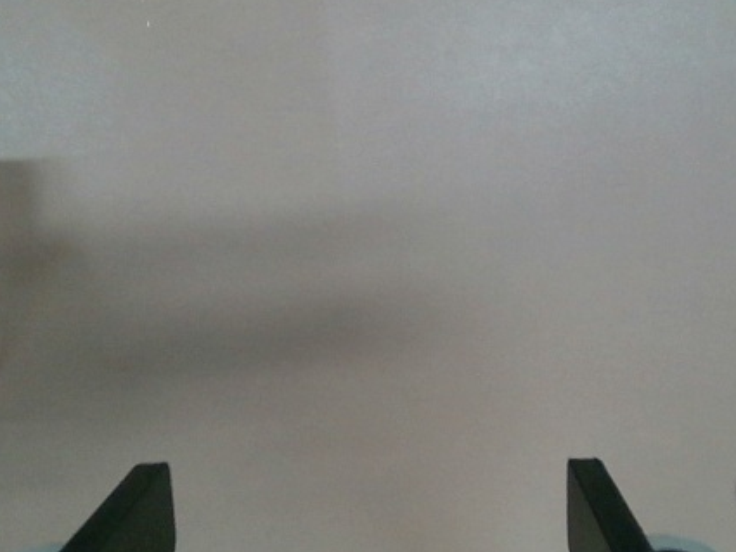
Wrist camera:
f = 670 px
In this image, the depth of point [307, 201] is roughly 60.2 cm.
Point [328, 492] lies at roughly 66.3 cm from the camera.
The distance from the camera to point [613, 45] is 54.3 cm.
